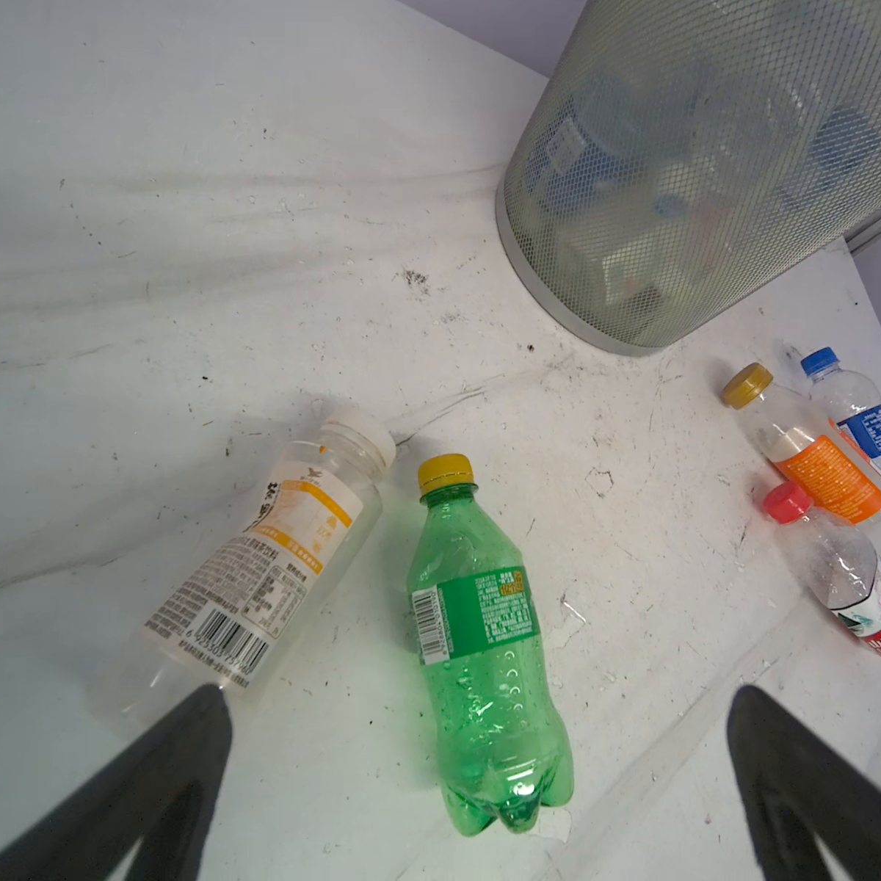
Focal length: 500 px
To move the white-labelled bottle at 219,634 toward the middle of the image, do I slide it right or left?
right

To slide the green soda bottle at 504,741 away from the white-labelled bottle at 219,634, which way do I push it, left or right, from the camera's view?
right

